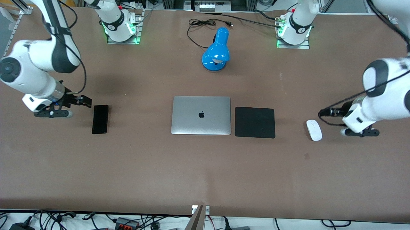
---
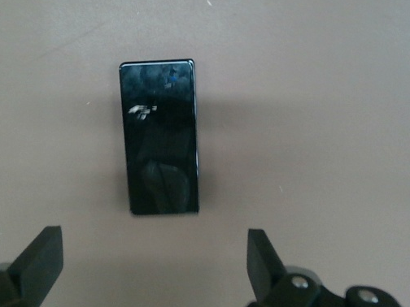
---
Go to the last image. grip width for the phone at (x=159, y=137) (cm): 6.9
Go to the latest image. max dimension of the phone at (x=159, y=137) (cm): 15.4
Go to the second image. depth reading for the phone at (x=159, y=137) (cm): 30.6
